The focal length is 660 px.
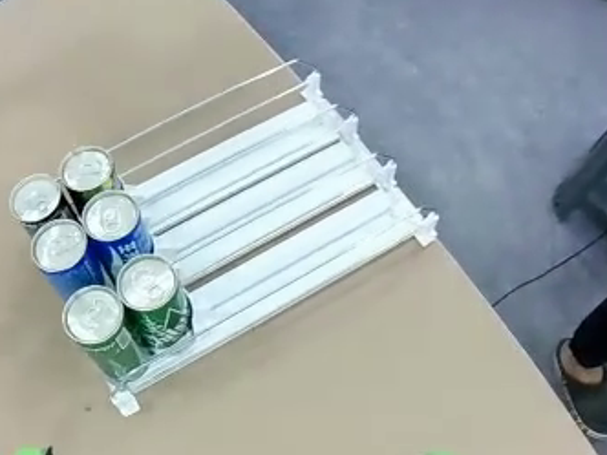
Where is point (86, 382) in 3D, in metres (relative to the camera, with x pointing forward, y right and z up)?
(0.631, -0.220, -0.158)

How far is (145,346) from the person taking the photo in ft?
1.987

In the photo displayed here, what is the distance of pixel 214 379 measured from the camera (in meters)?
0.638

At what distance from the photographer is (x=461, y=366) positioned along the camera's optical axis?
652 millimetres

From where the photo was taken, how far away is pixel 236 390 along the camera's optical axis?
0.634 metres

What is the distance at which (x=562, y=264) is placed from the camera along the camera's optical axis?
172.1 centimetres

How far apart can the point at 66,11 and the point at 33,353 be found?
0.510 metres

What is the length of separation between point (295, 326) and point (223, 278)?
0.296 ft

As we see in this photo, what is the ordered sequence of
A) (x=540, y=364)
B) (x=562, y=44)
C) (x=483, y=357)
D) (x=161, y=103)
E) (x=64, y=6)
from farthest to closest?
(x=562, y=44)
(x=540, y=364)
(x=64, y=6)
(x=161, y=103)
(x=483, y=357)

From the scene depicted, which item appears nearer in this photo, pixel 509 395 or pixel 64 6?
pixel 509 395

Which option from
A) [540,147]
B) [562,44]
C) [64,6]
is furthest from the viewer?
[562,44]

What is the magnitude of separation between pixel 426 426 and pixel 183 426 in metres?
0.241

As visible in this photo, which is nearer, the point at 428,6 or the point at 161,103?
the point at 161,103

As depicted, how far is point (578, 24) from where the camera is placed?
213.6cm

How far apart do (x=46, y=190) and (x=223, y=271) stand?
205 mm

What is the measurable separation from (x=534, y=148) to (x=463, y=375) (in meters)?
1.400

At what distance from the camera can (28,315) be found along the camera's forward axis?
0.663 meters

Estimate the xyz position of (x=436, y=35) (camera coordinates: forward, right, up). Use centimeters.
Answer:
(206.4, 44.0, 62.6)

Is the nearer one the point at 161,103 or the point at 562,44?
the point at 161,103

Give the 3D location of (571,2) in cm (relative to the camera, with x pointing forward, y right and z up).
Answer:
(218.5, 99.0, 82.6)

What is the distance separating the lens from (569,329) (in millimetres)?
1636

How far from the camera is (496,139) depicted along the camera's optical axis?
1.893 meters

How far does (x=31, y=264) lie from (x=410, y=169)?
131.0 cm
